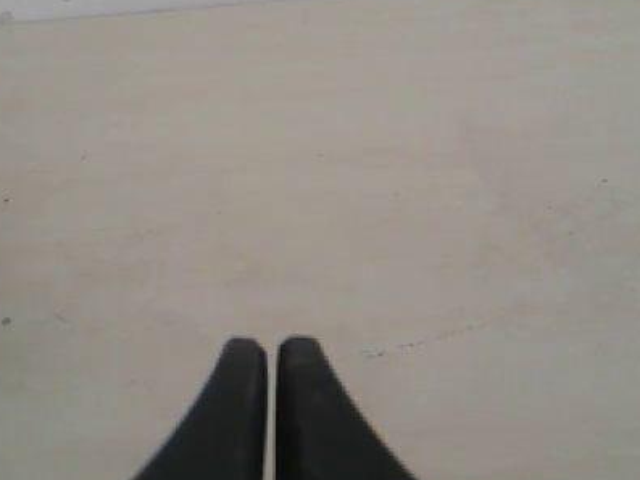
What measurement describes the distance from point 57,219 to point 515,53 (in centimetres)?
33.8

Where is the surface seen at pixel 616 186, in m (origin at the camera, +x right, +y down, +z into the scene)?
(0.162, -0.030, 0.444)

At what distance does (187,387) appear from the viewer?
0.35m

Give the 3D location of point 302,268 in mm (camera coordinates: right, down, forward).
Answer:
(-9, 14, 406)

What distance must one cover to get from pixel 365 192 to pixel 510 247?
88 mm

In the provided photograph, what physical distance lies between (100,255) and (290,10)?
32.1 centimetres

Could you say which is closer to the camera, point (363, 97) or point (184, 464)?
point (184, 464)

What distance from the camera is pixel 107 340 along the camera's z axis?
0.37 meters

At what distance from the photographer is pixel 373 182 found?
1.508 feet

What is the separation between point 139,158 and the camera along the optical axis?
1.614 ft

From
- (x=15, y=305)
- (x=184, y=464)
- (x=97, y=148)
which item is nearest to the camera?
(x=184, y=464)

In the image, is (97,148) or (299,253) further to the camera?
(97,148)

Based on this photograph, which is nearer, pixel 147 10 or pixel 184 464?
pixel 184 464

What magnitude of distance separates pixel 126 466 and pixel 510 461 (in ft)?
0.49

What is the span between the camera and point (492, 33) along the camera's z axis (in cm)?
59.7

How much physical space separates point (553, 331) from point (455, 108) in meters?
0.20

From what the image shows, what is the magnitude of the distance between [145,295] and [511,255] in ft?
0.60

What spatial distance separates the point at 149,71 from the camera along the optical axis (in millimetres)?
582

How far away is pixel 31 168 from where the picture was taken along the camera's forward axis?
1.605 ft

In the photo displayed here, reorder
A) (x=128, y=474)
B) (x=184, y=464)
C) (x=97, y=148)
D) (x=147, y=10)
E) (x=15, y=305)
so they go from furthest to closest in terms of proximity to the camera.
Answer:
(x=147, y=10)
(x=97, y=148)
(x=15, y=305)
(x=128, y=474)
(x=184, y=464)

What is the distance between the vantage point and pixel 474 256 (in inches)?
15.97

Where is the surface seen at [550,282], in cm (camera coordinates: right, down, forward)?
(11.0, 2.0, 38.9)

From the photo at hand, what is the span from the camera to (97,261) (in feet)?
1.37
